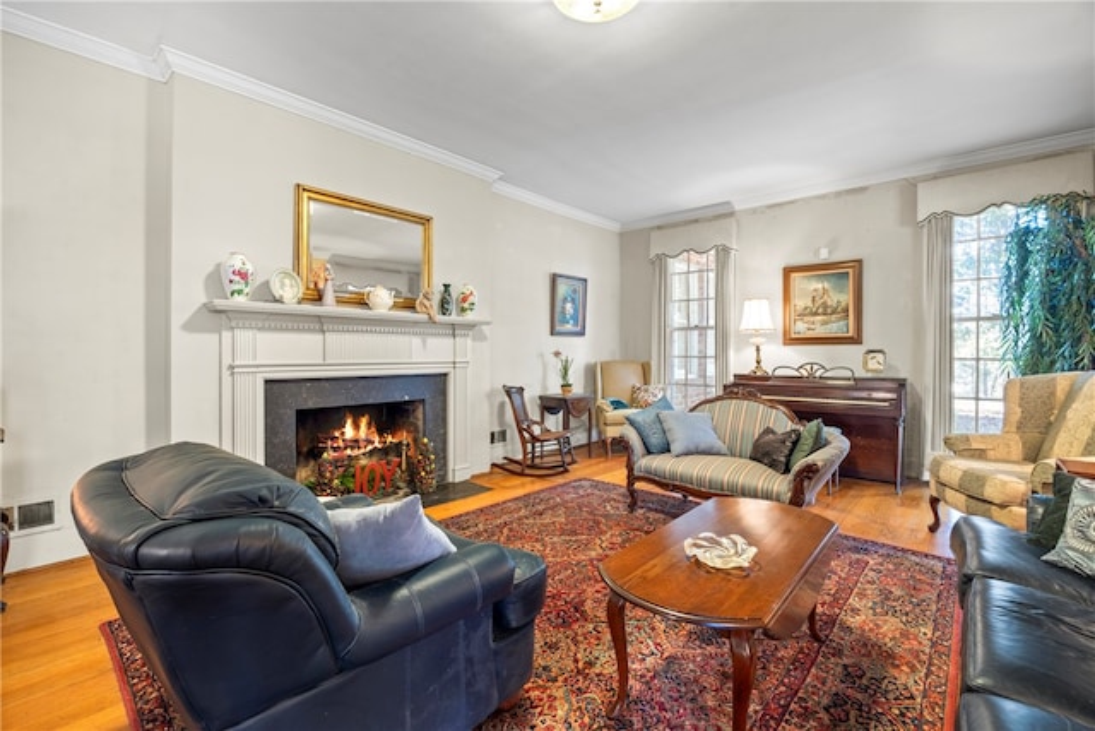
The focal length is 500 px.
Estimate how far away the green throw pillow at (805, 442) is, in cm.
322.7
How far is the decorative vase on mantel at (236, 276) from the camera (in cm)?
311.3
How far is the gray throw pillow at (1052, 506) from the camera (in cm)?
198.1
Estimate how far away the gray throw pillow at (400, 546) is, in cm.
139.1
